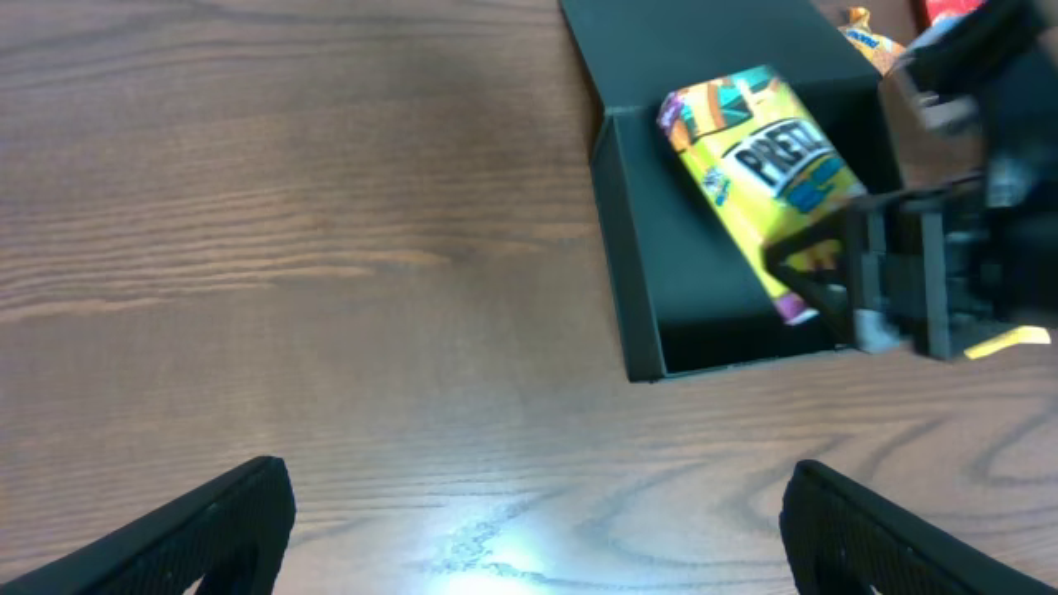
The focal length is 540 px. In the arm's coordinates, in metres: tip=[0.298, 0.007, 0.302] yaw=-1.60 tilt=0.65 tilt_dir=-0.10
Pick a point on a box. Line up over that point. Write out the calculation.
Box: pixel (700, 323)
Where the gripper would land: (507, 424)
Gap right in the picture: about 0.150 m
Gap up in the picture: about 0.079 m
Picture right, in the arm's axes = (cos(yaw), sin(yaw)) = (cos(-1.60), sin(-1.60)) = (-0.029, -1.000)
Picture up, in the arm's axes = (-sin(yaw), cos(yaw)) = (1.000, -0.029)
Move = gap right * picture right + gap up * picture up = 0.150 * (-0.029, -1.000) + 0.079 * (1.000, -0.029) = (0.075, -0.152) m
Target = tip + move = (0.298, 0.007) + (0.075, -0.152) = (0.373, -0.145) m
Length of the move = sqrt(0.075^2 + (-0.152)^2) = 0.169 m
Lined up before the move (within 0.02 m)? 0.169 >= 0.02, so no
